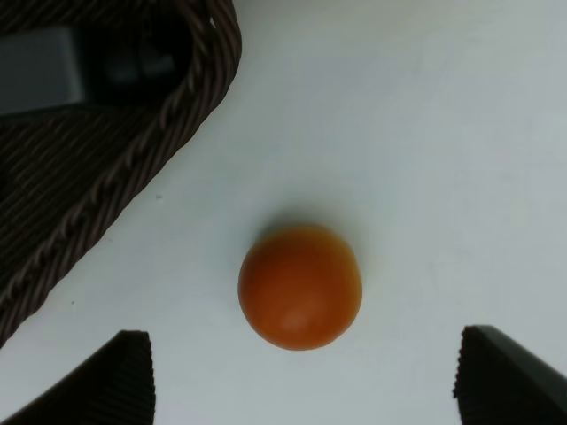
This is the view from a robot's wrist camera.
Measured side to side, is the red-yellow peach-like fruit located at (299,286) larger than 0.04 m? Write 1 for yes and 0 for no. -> 1
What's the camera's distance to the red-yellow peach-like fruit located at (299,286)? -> about 27 cm
